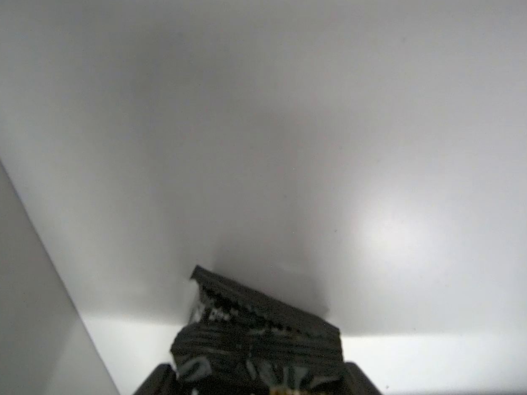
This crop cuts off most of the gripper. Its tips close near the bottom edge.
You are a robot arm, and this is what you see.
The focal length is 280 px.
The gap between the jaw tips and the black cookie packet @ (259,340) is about 2.2 cm.
